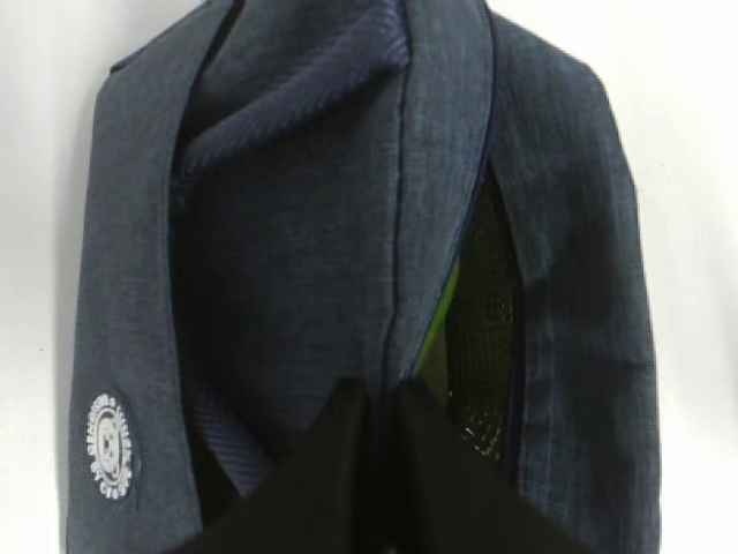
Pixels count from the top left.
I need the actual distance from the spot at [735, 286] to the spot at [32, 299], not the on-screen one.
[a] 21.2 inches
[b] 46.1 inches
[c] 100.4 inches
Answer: a
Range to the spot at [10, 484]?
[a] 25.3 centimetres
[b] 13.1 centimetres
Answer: a
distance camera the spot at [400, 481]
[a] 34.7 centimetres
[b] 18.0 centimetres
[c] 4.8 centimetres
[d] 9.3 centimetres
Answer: d
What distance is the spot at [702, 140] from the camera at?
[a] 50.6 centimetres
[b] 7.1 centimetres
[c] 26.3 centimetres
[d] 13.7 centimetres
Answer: a
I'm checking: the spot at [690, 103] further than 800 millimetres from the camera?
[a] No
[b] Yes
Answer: a
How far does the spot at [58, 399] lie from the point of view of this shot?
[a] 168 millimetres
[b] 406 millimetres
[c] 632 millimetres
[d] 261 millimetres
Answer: d
